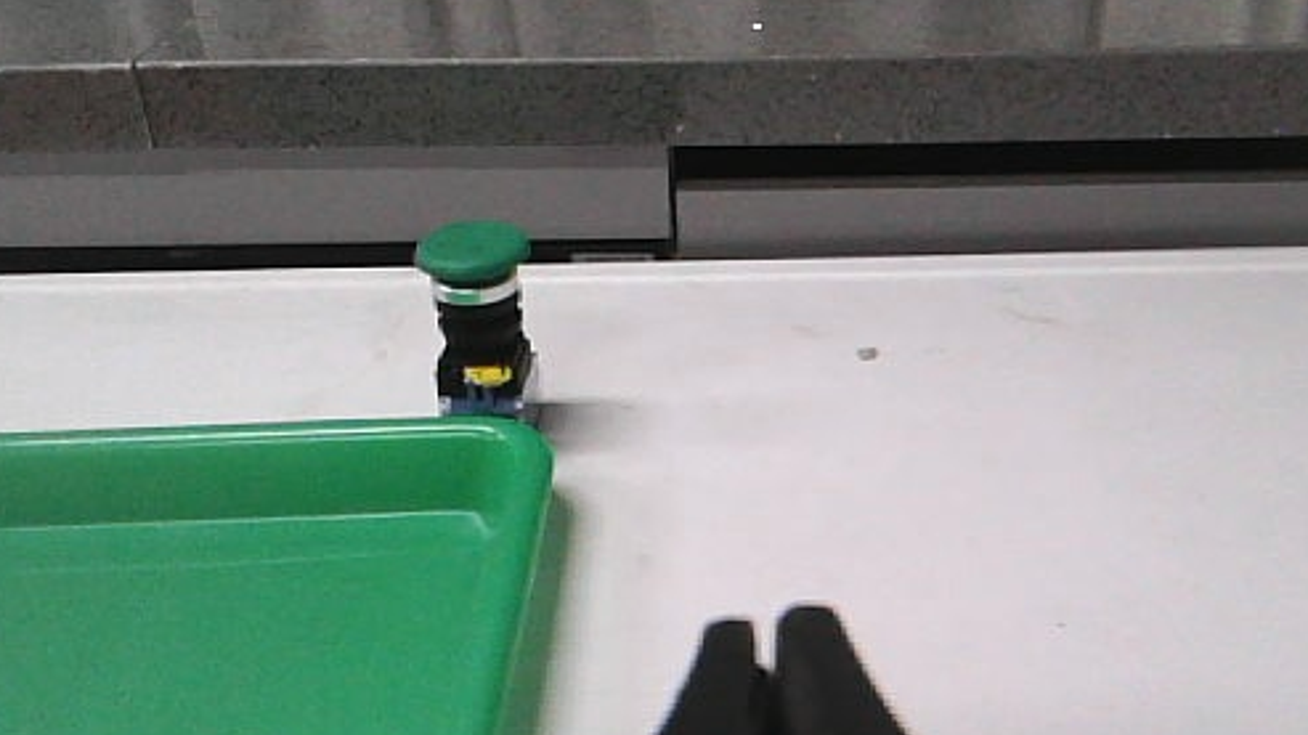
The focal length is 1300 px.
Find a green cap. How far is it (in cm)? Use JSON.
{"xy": [478, 253], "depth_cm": 43.2}
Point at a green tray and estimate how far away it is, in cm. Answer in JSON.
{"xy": [218, 651], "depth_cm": 37.3}
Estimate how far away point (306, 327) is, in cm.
54.9
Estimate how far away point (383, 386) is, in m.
0.506
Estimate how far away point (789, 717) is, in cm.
9.3
